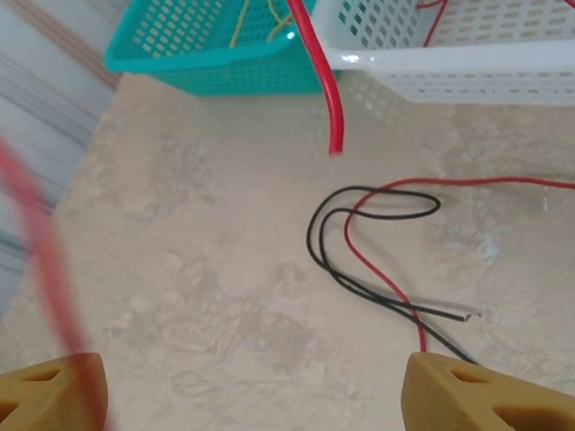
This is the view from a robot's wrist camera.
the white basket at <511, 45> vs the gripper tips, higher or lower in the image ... higher
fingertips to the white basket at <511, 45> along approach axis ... 17.9 centimeters
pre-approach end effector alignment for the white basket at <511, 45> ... 12.8 centimeters right, 3.9 centimeters up
